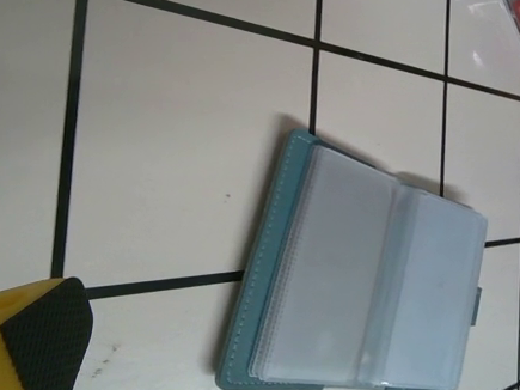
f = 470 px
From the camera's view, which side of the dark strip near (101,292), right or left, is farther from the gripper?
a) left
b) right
a
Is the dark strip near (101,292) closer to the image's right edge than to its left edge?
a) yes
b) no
b
